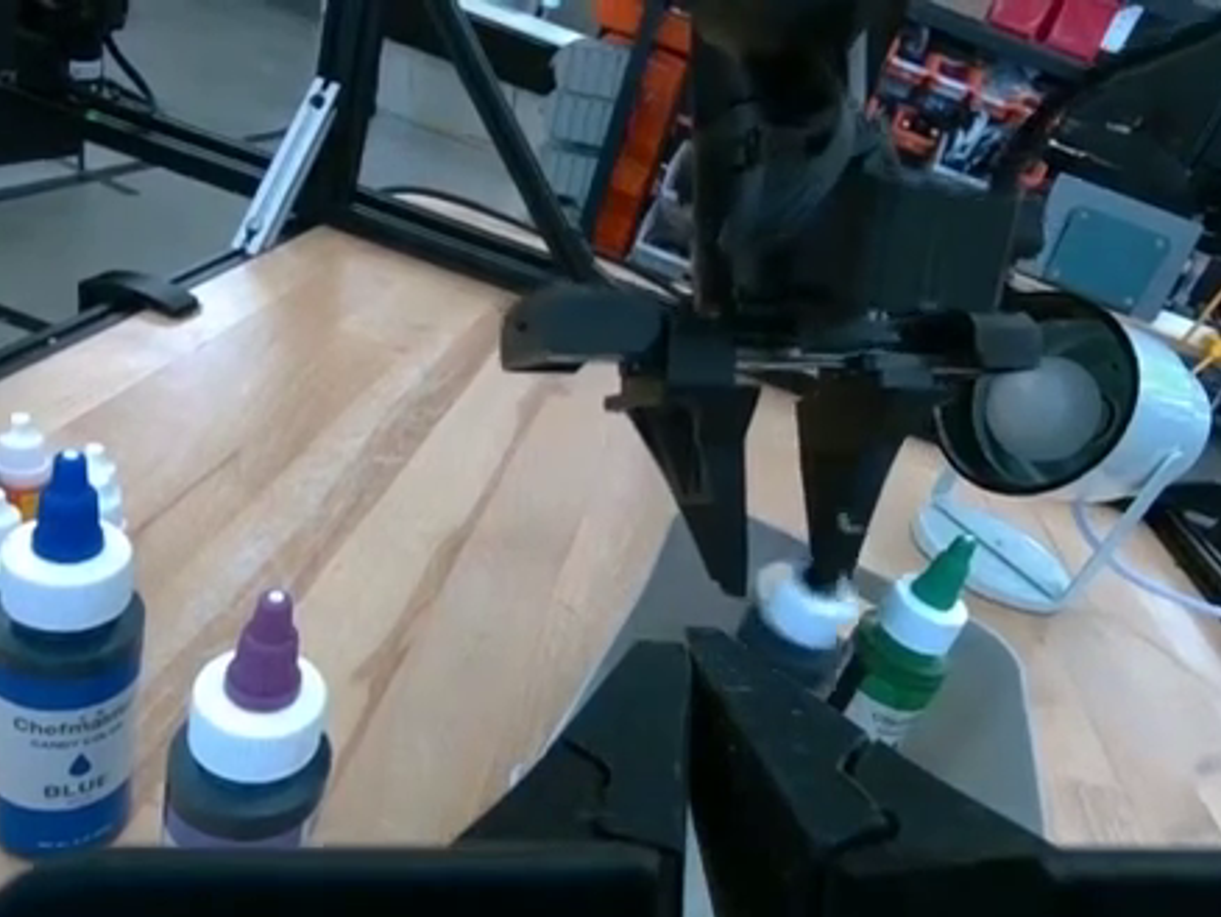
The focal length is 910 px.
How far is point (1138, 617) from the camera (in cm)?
57.7
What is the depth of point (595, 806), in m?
0.06
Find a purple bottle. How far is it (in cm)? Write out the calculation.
Pixel: (246, 776)
Endpoints: (190, 716), (323, 725)
Apparent size = √((323 − 190)² + (725 − 716)²) = 133 px
True size ≈ 2.7 cm
Distance from the camera = focal length × true size ÷ apparent size = 910 × 2.7 ÷ 133 = 18.5 cm
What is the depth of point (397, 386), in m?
0.53
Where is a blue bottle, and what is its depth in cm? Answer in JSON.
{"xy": [68, 611], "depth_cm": 20.4}
